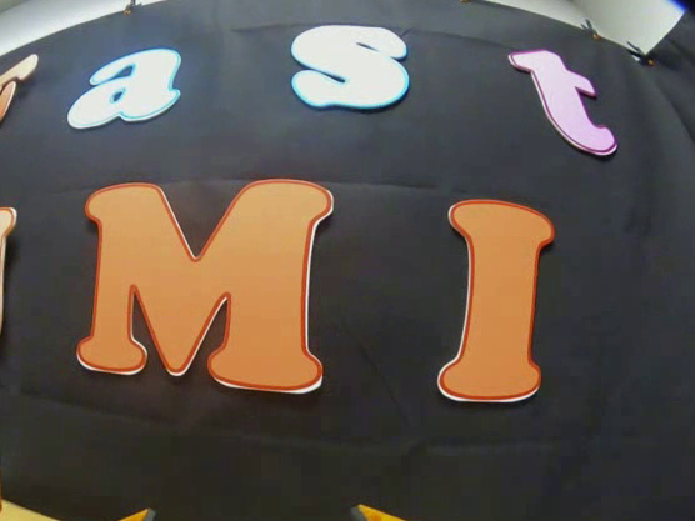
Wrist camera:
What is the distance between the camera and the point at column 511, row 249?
Estimated at 522 mm.

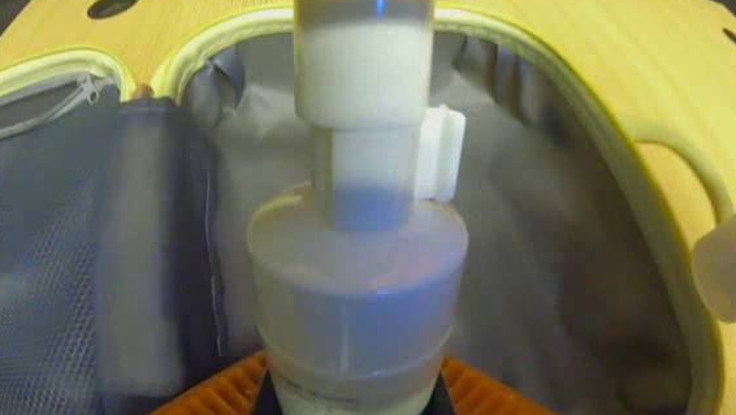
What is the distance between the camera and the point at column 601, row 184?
Estimated at 183 mm.

